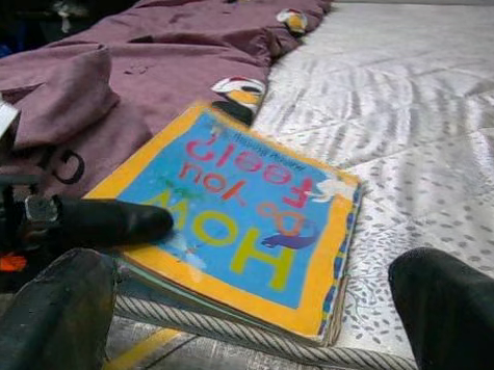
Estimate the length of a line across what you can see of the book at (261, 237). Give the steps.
True size: about 17.7 cm
Edge pixels: (118, 168), (344, 277)
Size in the image = sqrt((344 - 118)^2 + (277 - 168)^2) = 251 px
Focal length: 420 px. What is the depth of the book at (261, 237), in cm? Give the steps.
Distance = focal length * true size / size in the image = 420 * 17.7 / 251 = 29.6 cm
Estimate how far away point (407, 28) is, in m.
0.940
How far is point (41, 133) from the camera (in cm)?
28.8
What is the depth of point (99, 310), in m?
0.089
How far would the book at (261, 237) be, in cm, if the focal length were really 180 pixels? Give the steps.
Distance = focal length * true size / size in the image = 180 * 17.7 / 251 = 12.7 cm
